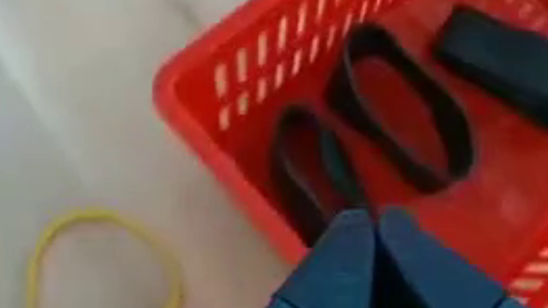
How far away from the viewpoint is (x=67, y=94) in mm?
205

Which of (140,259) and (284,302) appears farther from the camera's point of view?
(140,259)

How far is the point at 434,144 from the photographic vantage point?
8.35 inches

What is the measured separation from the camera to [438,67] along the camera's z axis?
0.219 meters

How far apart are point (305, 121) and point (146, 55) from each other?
0.054 metres

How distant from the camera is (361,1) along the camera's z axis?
0.647 ft

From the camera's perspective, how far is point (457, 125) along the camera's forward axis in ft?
0.655

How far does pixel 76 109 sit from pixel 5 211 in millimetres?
35

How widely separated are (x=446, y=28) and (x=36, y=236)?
0.454 ft

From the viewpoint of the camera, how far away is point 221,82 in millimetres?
170

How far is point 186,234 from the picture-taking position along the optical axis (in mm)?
200

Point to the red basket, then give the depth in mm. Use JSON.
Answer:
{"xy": [263, 61], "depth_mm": 179}

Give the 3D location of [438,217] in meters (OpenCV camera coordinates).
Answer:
(0.051, 0.020, 0.208)

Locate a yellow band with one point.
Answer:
(84,294)

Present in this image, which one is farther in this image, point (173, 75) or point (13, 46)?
point (13, 46)

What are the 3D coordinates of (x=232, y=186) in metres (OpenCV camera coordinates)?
(-0.009, 0.007, 0.148)

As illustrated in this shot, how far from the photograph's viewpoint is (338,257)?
0.084 metres

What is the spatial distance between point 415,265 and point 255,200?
0.069m
